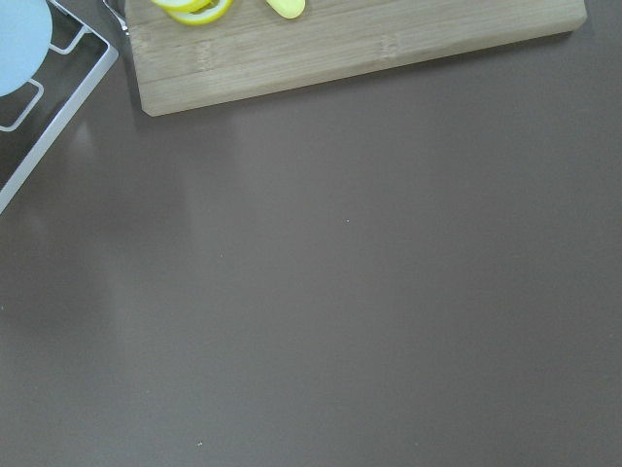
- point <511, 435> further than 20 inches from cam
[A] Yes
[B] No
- B
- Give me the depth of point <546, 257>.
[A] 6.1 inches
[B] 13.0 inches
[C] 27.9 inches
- B
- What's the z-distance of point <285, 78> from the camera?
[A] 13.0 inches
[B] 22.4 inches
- A
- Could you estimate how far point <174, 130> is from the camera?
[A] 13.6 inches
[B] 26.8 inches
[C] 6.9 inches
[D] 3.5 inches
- A
